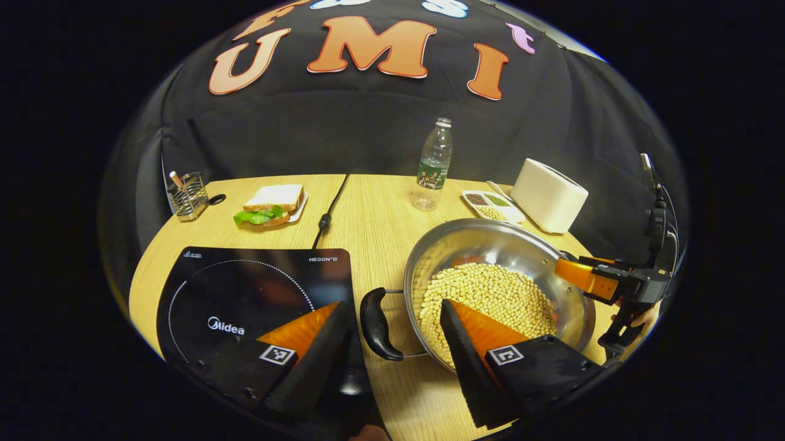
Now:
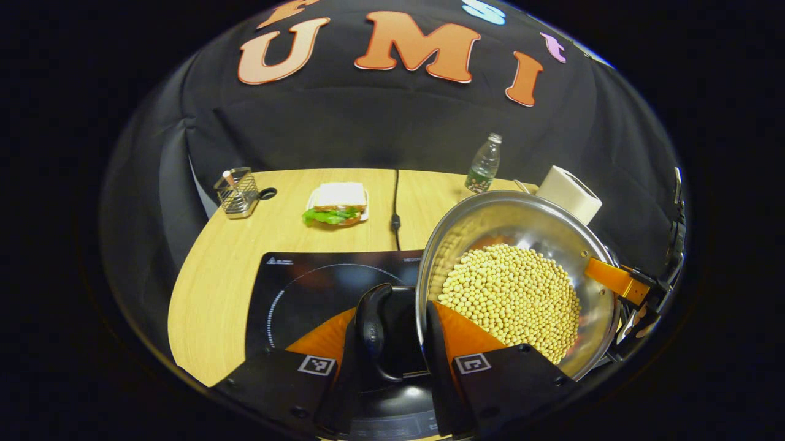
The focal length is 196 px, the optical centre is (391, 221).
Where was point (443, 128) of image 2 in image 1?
[399, 128]
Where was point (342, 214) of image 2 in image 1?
[267, 213]
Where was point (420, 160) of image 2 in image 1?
[375, 164]
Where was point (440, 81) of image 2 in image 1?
[393, 79]
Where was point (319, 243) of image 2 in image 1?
[244, 244]
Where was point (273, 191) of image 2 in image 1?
[223, 197]
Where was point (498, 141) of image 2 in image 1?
[447, 125]
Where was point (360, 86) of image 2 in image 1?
[313, 90]
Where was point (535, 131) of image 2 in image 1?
[505, 127]
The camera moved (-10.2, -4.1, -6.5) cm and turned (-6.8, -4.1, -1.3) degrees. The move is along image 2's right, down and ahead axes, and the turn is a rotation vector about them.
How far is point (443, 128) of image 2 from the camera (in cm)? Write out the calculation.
Same point in image 1: (399, 128)
Lens distortion: too large to triangulate
Depth ≈ 56.6 cm
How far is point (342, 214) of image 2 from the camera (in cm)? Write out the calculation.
Same point in image 1: (267, 213)
Lens distortion: too large to triangulate
Depth ≈ 37.6 cm
